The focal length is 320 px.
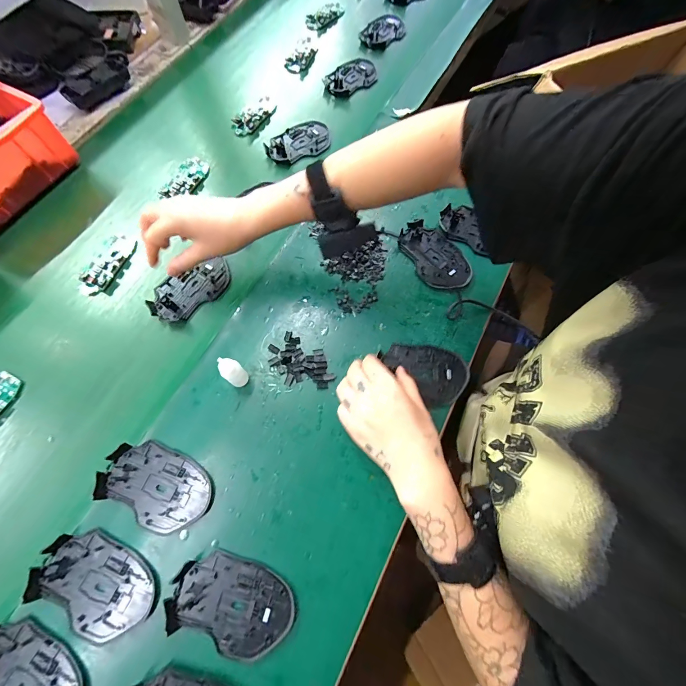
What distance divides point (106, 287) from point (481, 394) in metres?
0.542

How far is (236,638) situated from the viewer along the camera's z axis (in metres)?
0.298

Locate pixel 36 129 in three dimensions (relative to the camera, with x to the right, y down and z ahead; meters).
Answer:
(-0.423, -0.294, 0.434)

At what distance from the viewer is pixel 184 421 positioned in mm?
365

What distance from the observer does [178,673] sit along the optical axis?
0.286 meters

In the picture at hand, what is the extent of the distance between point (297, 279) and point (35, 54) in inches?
25.09

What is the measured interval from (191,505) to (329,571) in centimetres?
15.9

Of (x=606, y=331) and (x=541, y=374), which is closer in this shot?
(x=606, y=331)

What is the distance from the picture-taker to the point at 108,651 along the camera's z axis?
0.953 ft

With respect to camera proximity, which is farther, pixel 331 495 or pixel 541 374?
pixel 331 495

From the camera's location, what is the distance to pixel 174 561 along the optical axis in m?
0.313

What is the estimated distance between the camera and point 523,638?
10.65 inches

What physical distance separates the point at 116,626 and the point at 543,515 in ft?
1.275

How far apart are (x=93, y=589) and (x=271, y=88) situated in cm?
79.0

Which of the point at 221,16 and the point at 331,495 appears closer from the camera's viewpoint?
the point at 331,495

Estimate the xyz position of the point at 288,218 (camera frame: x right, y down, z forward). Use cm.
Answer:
(-5.9, -13.3, 33.8)

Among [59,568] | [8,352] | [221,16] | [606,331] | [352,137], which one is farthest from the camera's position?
[221,16]

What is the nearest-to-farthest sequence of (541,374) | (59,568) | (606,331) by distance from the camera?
(606,331) < (541,374) < (59,568)

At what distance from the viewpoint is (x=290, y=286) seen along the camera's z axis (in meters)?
0.431

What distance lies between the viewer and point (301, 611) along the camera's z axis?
30.8 cm

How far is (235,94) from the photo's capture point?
0.623 meters

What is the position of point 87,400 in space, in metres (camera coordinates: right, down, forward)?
(-0.312, 0.071, 0.385)

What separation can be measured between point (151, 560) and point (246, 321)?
0.272 meters
